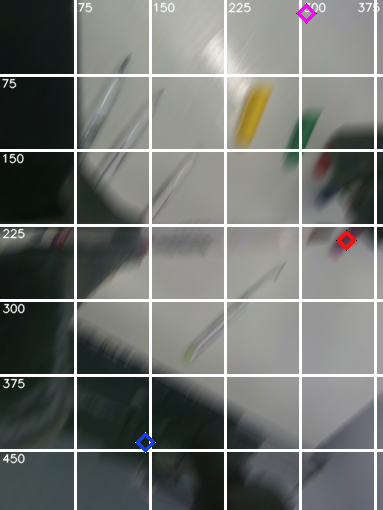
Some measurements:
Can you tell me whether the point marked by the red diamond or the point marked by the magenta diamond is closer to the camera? point marked by the magenta diamond
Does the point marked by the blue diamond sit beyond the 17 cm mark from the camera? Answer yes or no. Yes
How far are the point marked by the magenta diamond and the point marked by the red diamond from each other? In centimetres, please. 20.6
